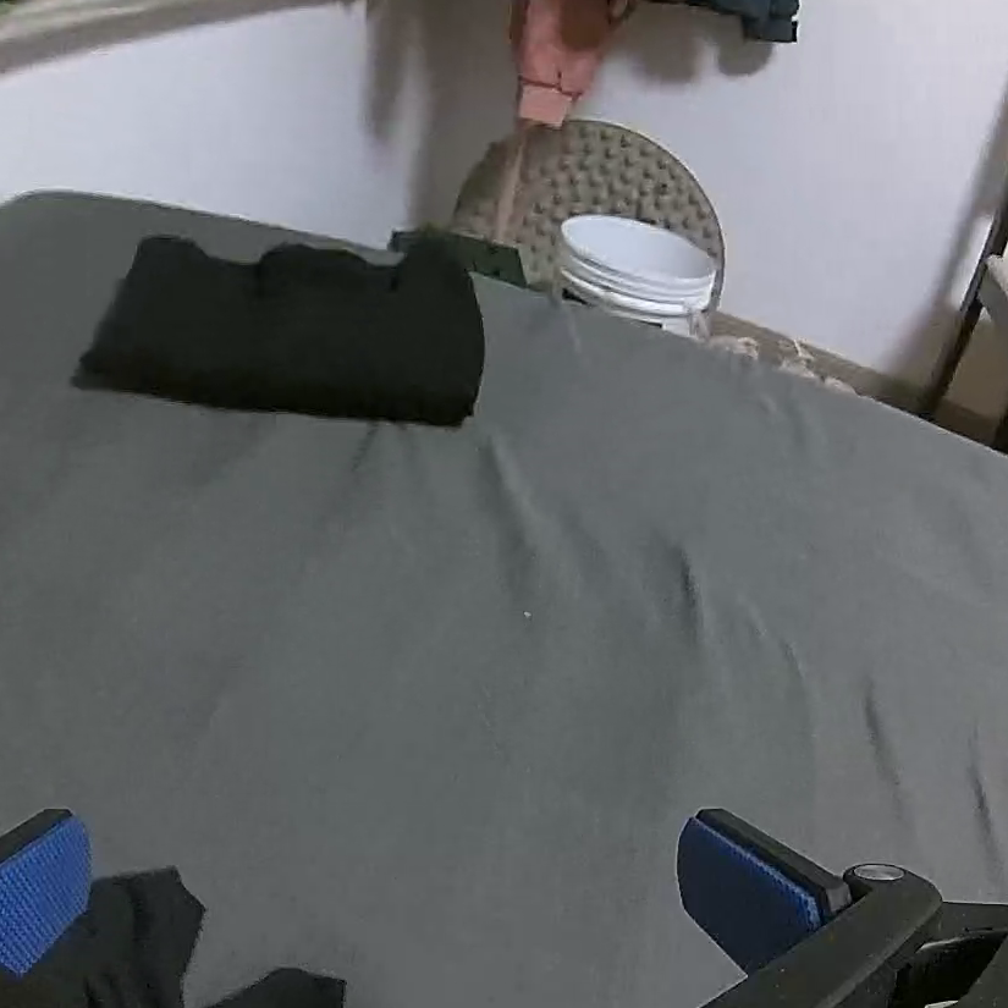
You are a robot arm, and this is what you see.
Roughly how long would you say the black garment seen at (321, 332) is? Use a full sentence. Taking its longest dimension, the black garment seen at (321, 332) measures about 20.3 cm.
Quick one: depth of the pink cloth seen at (566, 17)? Use a full sentence. Seen from the camera, the pink cloth seen at (566, 17) lies at a depth of 108.9 cm.
What's the z-distance of the grey bed sheet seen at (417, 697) from the camera? Use a full sentence. The grey bed sheet appears at a camera distance of 33.7 cm.
